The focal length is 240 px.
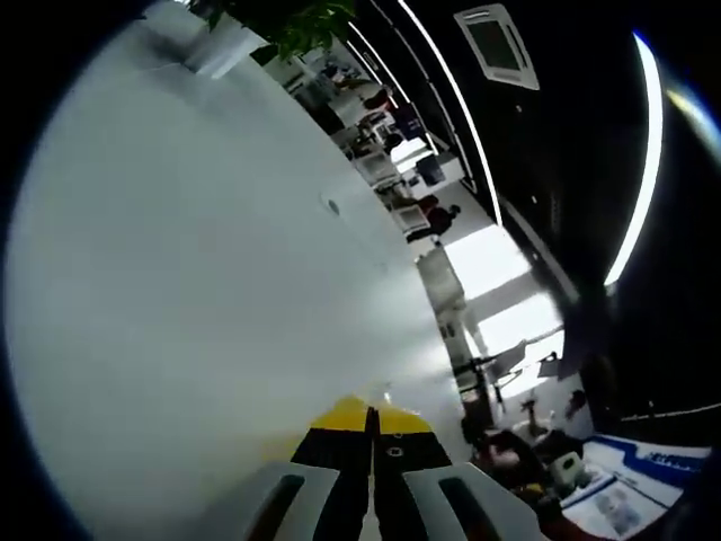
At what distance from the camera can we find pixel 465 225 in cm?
560.8

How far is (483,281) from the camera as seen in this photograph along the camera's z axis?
4871mm

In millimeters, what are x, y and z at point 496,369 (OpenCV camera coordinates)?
(564, 340, 950)

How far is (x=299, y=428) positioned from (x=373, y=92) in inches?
106.67

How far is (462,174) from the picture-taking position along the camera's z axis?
5697 mm

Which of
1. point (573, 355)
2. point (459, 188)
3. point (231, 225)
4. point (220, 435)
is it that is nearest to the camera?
point (220, 435)

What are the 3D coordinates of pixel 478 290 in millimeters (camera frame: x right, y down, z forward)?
(2296, -94, 4853)

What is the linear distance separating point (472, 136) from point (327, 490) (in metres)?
5.628

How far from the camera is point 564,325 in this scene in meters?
0.720

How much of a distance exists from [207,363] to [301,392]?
0.096m

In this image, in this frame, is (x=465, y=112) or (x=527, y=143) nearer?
(x=527, y=143)

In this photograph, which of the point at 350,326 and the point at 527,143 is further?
the point at 527,143

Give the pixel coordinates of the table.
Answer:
[169,283]

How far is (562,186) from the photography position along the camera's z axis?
2244 millimetres

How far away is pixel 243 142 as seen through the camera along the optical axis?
276 millimetres

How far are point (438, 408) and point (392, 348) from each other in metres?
0.239

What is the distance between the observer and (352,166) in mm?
928

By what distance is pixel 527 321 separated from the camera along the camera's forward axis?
406.6cm
